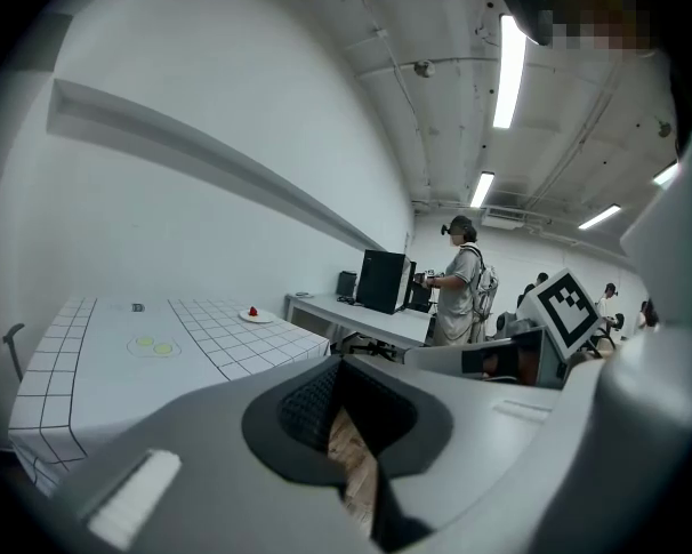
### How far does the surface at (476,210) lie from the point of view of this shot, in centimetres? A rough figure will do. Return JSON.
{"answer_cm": 369}

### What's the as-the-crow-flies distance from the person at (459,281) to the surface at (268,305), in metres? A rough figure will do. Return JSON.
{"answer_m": 1.37}

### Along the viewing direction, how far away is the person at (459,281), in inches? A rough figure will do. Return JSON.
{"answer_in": 45}

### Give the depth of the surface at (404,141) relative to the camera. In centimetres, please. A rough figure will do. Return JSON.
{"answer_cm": 219}

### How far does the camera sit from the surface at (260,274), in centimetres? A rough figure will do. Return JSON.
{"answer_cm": 101}

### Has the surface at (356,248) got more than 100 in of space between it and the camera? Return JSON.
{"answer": false}

